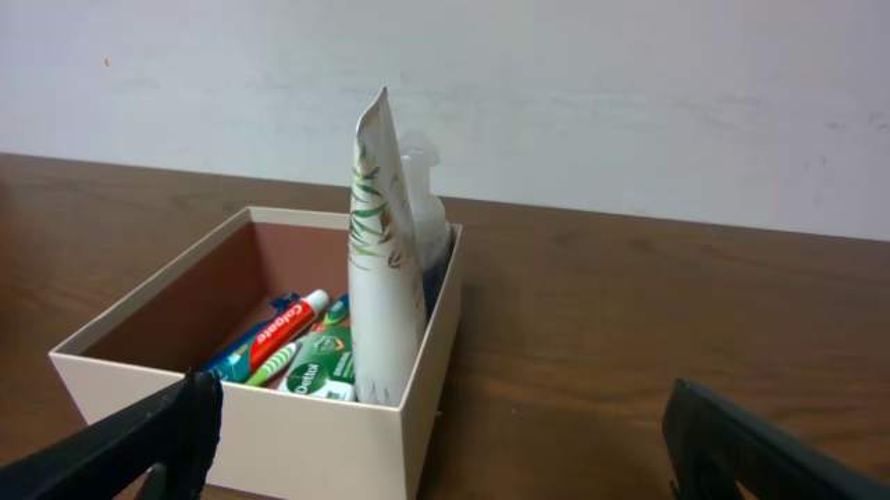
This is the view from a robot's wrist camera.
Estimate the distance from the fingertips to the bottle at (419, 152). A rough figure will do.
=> 8 inches away.
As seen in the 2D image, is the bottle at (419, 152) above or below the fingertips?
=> The bottle at (419, 152) appears above the fingertips in the 2D image.
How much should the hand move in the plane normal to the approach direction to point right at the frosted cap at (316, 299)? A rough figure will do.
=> The alignment correction needed for the frosted cap at (316, 299) in the end effector's frame is 4 inches to the left and 5 inches down.
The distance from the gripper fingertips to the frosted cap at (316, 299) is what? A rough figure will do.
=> My estimate: 13 inches.
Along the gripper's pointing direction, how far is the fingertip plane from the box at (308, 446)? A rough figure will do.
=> It's 3 inches.
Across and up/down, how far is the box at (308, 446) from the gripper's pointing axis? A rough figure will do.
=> To line the gripper up with the box at (308, 446) in its own frame, it should move 3 inches to the left and 4 inches down.
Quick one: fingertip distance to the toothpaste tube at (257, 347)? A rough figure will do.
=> The gap is 11 inches.
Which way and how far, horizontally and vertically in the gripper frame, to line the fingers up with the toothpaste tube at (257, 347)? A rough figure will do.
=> The gripper should go 6 inches to the left and 6 inches down.
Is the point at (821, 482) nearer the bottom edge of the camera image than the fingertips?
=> Yes.
